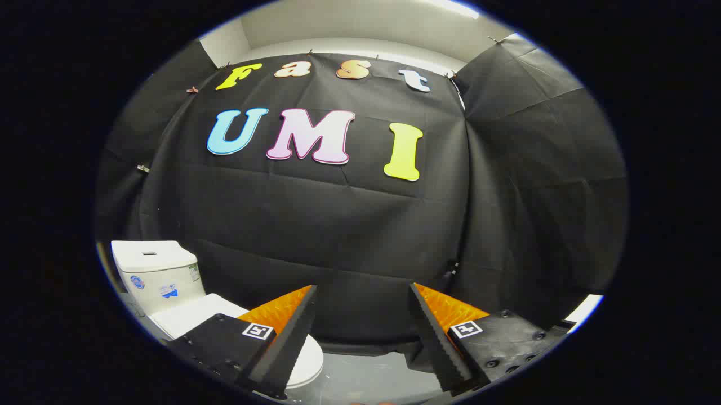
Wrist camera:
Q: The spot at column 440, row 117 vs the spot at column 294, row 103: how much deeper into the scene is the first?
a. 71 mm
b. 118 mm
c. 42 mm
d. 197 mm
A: b
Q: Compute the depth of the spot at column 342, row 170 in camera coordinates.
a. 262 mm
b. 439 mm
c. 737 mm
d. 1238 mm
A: c
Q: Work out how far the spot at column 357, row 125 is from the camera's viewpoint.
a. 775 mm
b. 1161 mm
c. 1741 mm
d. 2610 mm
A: a
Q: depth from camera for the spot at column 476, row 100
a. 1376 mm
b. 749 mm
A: b
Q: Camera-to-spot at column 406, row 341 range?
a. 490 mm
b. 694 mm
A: b
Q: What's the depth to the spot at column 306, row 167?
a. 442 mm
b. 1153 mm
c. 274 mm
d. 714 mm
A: d
